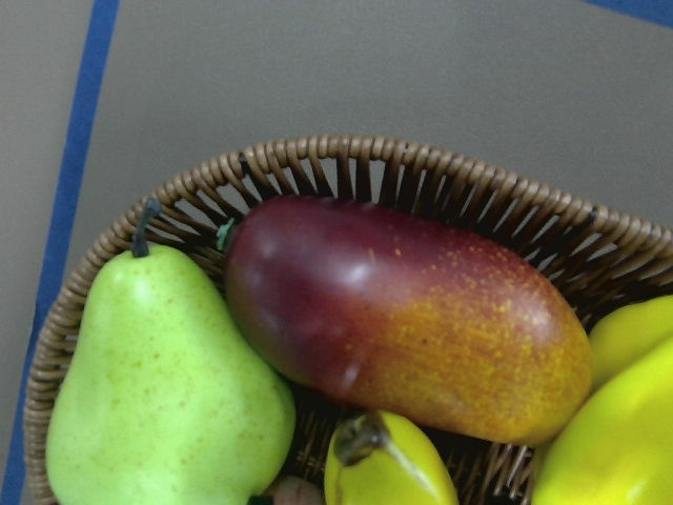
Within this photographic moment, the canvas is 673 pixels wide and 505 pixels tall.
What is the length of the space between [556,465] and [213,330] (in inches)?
4.20

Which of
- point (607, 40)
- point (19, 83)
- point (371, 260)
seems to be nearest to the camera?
point (371, 260)

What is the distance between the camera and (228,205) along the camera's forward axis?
16.6 cm

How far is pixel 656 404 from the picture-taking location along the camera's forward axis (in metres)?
0.127

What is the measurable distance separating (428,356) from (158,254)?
0.273 feet

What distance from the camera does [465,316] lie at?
12.8cm

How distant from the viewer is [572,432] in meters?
0.138

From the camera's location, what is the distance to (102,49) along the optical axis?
7.41 inches

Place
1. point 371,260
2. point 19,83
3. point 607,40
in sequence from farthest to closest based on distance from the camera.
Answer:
point 19,83 > point 607,40 > point 371,260

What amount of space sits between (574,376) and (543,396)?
0.038ft

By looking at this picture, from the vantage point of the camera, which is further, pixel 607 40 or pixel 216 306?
pixel 607 40

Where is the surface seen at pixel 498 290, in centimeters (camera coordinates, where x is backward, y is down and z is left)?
(-13.2, 1.1, -4.4)

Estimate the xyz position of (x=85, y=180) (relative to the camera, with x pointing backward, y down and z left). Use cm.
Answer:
(-19.9, -2.9, 10.3)

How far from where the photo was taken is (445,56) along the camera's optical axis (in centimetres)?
17.5

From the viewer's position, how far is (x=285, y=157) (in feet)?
0.492

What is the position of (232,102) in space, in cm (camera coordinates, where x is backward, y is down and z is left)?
(-18.6, -5.7, 4.0)

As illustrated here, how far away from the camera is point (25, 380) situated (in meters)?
0.221

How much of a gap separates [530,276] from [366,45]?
10.1 centimetres

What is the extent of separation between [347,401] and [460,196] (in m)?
0.070

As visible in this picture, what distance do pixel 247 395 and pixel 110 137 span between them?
0.121 m

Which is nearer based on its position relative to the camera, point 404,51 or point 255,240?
point 255,240

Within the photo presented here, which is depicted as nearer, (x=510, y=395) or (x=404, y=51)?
(x=510, y=395)

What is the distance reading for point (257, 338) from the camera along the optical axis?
5.55 inches
